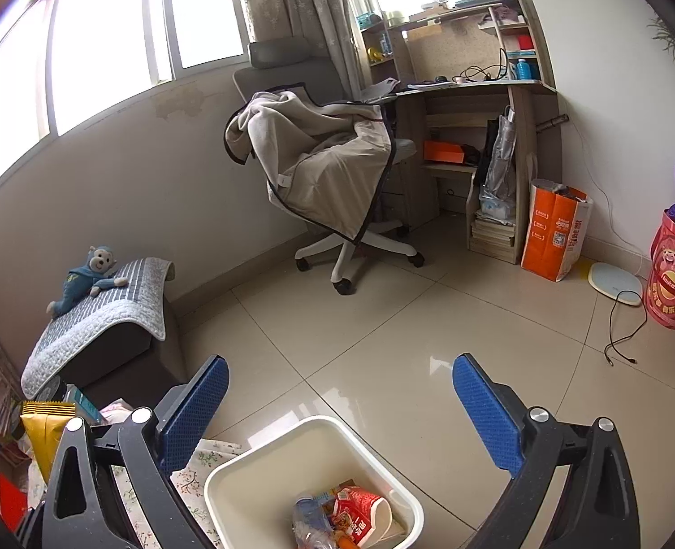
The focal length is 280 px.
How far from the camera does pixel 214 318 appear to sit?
3.612 ft

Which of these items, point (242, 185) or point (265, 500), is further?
point (242, 185)

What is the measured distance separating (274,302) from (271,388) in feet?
1.443

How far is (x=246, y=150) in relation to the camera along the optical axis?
979 mm

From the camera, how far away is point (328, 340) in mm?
852

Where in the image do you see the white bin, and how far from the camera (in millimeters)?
(270, 459), 310 millimeters

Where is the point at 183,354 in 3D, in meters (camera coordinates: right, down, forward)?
(-0.596, 0.304, 0.923)

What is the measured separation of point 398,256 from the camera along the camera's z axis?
119.9 cm

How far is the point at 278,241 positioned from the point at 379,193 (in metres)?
0.741

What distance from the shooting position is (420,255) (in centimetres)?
107.6

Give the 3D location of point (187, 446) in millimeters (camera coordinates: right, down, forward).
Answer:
(-49, 55, 67)

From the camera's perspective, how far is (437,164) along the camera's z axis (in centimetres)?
123.3

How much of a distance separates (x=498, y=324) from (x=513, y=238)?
15.69 inches

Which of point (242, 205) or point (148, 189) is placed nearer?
point (148, 189)

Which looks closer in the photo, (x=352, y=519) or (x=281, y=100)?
(x=352, y=519)

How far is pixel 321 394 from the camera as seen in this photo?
679 mm

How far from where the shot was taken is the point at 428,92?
1.098 meters

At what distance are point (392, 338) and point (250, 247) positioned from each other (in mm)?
856
